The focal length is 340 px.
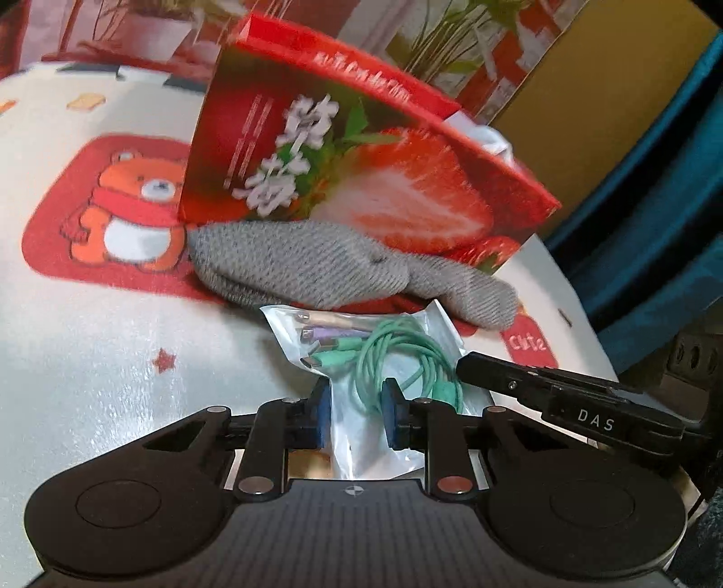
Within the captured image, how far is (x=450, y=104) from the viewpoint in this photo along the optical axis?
0.374 metres

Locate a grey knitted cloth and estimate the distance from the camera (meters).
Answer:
[316, 267], 0.182 meters

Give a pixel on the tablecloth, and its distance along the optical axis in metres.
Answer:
(91, 339), 0.126 metres

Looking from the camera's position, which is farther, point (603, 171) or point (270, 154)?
point (603, 171)

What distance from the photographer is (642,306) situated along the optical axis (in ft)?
1.423

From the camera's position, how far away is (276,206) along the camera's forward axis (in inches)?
8.07

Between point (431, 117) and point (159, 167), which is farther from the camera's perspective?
point (159, 167)

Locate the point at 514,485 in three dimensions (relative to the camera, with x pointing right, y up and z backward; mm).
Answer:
(31, -36, -56)

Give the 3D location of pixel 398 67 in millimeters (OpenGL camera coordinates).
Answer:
(77, 442, -515)

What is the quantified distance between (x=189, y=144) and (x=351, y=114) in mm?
176

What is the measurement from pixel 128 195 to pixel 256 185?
0.321 feet

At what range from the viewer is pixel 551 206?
0.851ft

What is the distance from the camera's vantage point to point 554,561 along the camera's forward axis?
0.035 meters

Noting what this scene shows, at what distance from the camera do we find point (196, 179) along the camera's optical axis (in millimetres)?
174

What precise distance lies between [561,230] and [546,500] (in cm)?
80.7

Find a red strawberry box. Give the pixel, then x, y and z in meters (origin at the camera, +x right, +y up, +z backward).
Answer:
(362,181), at (0.003, 0.078, -0.204)

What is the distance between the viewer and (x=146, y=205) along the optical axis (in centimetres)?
19.0

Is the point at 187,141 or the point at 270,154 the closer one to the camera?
the point at 270,154

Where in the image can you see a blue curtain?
[655,203]

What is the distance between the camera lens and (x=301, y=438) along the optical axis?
0.303ft

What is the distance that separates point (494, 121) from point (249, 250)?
0.690 metres
